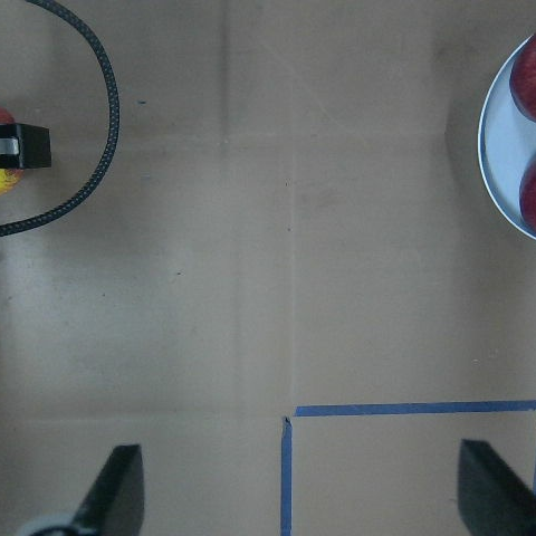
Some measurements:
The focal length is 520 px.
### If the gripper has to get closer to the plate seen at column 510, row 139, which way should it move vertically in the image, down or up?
up

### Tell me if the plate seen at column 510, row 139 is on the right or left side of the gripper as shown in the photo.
right

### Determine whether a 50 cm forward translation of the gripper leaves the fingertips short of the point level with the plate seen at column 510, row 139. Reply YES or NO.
NO

